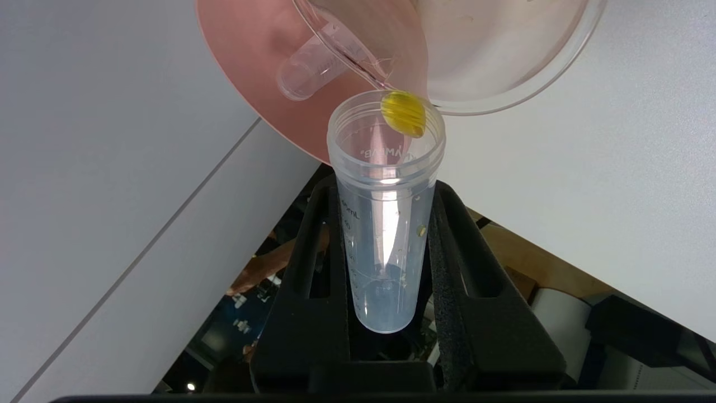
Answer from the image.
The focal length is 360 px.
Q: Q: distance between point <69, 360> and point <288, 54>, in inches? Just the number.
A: 14.4
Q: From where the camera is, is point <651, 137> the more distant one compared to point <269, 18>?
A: No.
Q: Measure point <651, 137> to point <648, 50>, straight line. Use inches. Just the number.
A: 2.2
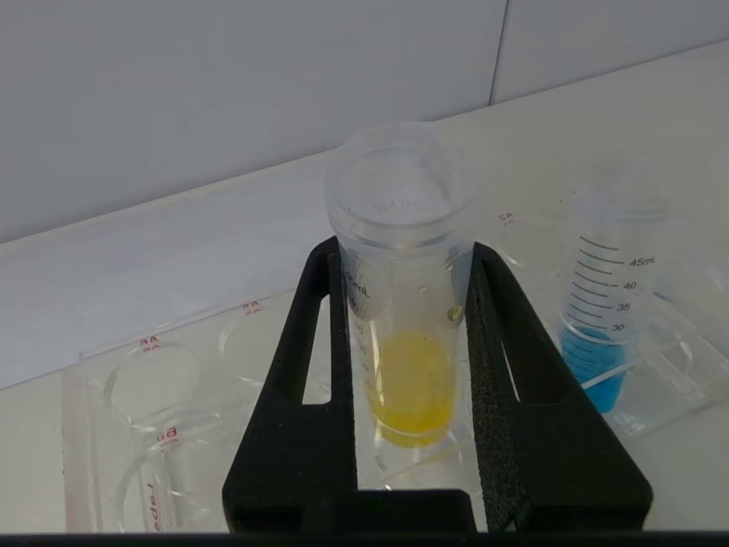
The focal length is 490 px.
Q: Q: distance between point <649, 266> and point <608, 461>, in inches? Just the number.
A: 3.8
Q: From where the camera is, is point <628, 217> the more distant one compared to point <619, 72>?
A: No.
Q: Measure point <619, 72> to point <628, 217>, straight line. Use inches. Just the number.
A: 13.6
